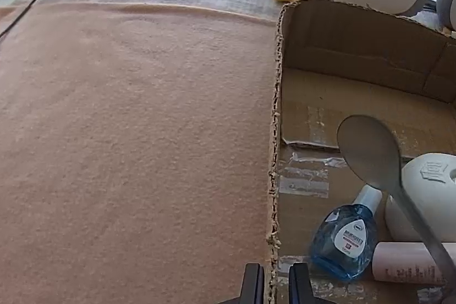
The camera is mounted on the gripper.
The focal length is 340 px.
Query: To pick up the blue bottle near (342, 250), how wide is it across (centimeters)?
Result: About 2.9 cm.
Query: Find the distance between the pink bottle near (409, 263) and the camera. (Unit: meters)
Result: About 0.148 m.
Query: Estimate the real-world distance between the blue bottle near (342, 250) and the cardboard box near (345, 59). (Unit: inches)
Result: About 6.1 in.
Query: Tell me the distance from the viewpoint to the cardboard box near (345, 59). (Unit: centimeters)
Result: About 24.2 cm.
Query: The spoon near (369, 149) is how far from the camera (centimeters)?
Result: About 21.0 cm.
